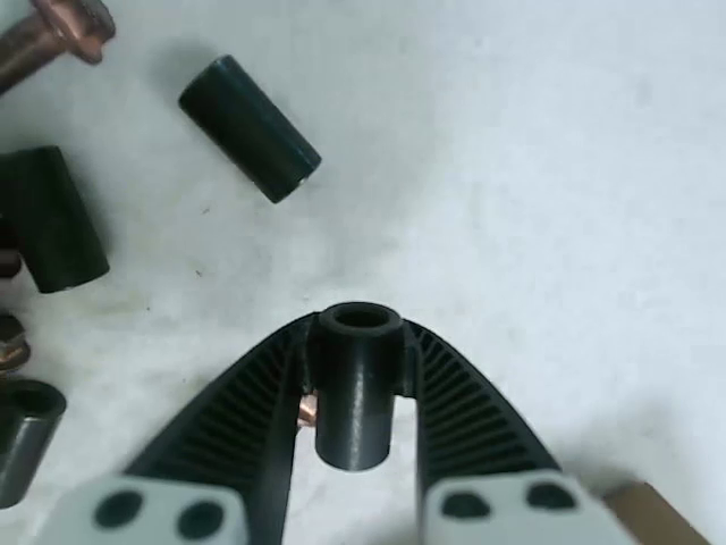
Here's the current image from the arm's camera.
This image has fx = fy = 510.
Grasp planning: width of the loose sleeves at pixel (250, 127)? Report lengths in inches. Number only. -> 0.7
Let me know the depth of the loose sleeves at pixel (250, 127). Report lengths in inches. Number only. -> 5.3
